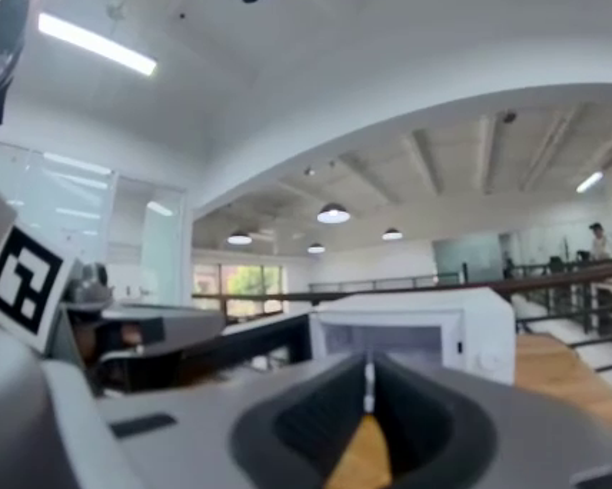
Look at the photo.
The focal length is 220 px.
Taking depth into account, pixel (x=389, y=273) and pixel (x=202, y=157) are 4.7 m apart.
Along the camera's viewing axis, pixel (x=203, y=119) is 3.1 m out.
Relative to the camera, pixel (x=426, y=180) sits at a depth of 4.2 m.
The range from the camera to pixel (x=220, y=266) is 5.5 m.
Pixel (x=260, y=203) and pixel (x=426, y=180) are 4.1 m apart.
